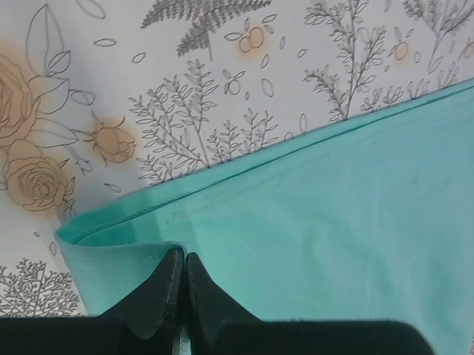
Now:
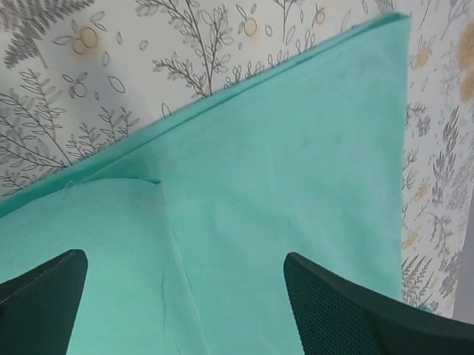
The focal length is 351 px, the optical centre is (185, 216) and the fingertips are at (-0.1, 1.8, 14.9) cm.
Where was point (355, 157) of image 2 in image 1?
[458, 204]
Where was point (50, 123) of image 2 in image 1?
[199, 115]
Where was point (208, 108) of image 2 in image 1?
[338, 133]
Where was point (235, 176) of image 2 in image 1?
[344, 201]
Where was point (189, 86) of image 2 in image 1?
[330, 100]
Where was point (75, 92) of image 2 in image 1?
[229, 88]
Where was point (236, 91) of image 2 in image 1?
[367, 121]
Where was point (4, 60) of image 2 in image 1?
[177, 47]
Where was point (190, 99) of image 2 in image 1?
[327, 115]
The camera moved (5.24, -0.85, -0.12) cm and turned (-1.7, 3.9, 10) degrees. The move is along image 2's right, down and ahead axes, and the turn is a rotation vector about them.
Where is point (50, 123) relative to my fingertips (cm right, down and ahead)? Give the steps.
In image 1: (199, 115)
Lens distortion: small
Corrected for the turn = (199, 115) rotated by (1.7, -3.9, -10) degrees = (156, 105)
Shift in x = 156 - 50 = 106 px
Pixels from centre = 156 - 185 = -29 px
Depth = (focal length * move right - pixels from centre * move ahead) / shift = (351 * 5.24 - (-29) * (-0.12)) / 106 = (1839.24 - 3.48) / 106 = 1835.76 / 106 = 17.3 cm
Right of the camera = (x - centre x) * depth / focal length = (50 - 185) * 17.3 / 351 = -6.7 cm
Down from the camera = (y - centre y) * depth / focal length = (123 - 216) * 17.3 / 351 = -4.6 cm
Offset = (right, down, depth) - fingertips = (-6.7, -4.6, 17.3) - (-0.1, 1.8, 14.9) = (-6.6, -6.4, 2.4) cm
Is that point where the fingertips would close? no
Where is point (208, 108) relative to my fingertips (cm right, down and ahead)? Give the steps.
In image 1: (338, 133)
Lens distortion: small
Corrected for the turn = (338, 133) rotated by (1.7, -3.9, -10) degrees = (294, 101)
Shift in x = 294 - 208 = 86 px
Pixels from centre = 294 - 185 = 109 px
Depth = (focal length * move right - pixels from centre * move ahead) / shift = (351 * 5.24 - 109 * (-0.12)) / 86 = (1839.24 - (-13.08)) / 86 = 1852.32 / 86 = 21.5 cm
Right of the camera = (x - centre x) * depth / focal length = (208 - 185) * 21.5 / 351 = 1.4 cm
Down from the camera = (y - centre y) * depth / focal length = (108 - 216) * 21.5 / 351 = -6.6 cm
Offset = (right, down, depth) - fingertips = (1.4, -6.6, 21.5) - (-0.1, 1.8, 14.9) = (1.5, -8.4, 6.6) cm
Is that point where the fingertips would close? no
